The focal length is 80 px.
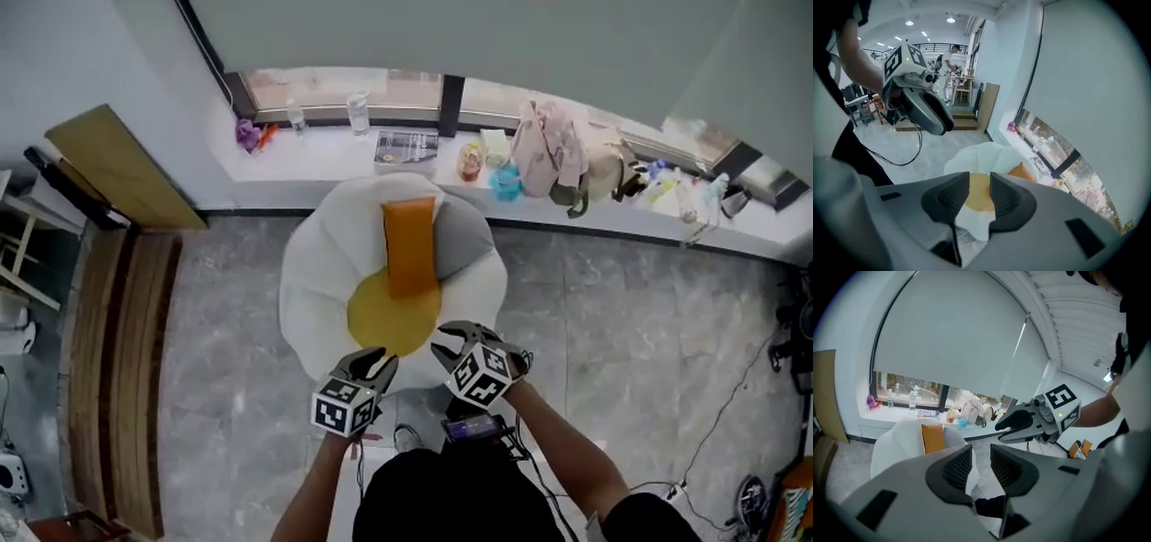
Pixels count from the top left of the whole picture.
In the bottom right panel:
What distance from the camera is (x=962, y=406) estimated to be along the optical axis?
1137 mm

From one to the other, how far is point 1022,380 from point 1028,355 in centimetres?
53.3

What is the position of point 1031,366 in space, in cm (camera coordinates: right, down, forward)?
(115.3, -90.5, 157.5)

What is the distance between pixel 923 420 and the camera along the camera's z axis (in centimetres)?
60.8

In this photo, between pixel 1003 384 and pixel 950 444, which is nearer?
pixel 950 444

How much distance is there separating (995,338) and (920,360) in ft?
3.163

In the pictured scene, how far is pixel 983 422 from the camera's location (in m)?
1.116

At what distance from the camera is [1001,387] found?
4.419ft

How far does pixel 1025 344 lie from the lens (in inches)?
46.99

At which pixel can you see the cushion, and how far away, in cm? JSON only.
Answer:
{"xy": [934, 438], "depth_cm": 57.0}

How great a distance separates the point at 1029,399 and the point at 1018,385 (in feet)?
2.786

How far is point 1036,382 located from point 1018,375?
3.458 feet

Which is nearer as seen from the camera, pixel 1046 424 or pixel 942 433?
pixel 1046 424

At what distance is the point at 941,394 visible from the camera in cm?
93.6

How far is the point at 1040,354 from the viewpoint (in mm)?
1567

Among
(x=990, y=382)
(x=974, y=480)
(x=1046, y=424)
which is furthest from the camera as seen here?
(x=990, y=382)

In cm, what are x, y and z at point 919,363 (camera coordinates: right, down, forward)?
(-64.4, -43.6, 64.5)

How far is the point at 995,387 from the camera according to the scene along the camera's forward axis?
125.7 centimetres
